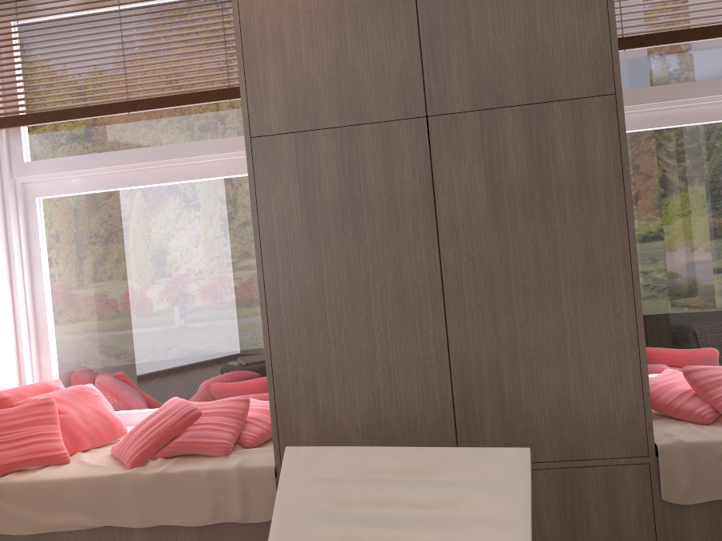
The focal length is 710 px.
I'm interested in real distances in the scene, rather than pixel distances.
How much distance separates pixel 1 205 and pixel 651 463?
312 centimetres

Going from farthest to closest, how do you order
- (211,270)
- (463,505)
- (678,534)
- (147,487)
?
(211,270), (147,487), (678,534), (463,505)

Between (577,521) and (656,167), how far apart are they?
64.2 inches

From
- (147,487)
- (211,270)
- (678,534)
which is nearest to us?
(678,534)

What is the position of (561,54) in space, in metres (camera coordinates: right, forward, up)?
(0.73, 2.60, 0.79)

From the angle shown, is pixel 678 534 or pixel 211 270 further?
pixel 211 270

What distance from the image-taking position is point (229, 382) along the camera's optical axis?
3.49 m

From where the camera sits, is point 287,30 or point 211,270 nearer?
point 287,30

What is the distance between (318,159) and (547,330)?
107 cm

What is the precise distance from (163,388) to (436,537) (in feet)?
6.86

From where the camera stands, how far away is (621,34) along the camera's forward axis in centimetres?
313

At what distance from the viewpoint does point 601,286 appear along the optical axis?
2.59m

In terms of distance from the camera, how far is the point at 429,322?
8.73 ft

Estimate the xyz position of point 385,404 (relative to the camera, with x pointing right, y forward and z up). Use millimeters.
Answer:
(93, 2681, -507)

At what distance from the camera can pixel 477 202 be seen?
8.65 feet

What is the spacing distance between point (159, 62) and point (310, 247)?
1348mm

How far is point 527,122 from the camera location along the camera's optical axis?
261 cm

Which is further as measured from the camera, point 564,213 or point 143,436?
point 143,436

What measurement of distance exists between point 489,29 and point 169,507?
2.20m

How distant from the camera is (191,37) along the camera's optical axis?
3421mm

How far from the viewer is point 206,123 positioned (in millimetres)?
3419

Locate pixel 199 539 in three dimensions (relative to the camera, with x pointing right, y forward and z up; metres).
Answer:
(-0.63, 2.77, -1.06)

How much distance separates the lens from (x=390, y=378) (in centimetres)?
268
